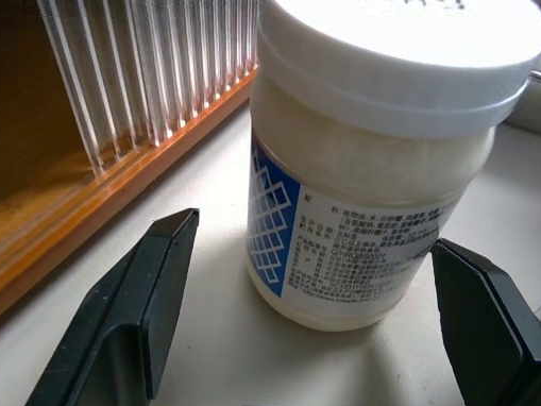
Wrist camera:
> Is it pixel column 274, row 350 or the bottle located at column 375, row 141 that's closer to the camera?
It's the bottle located at column 375, row 141.
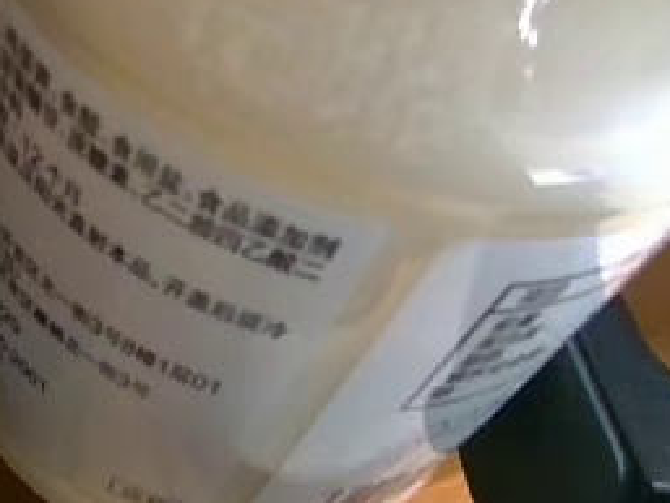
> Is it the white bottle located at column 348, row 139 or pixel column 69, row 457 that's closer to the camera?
It's the white bottle located at column 348, row 139.
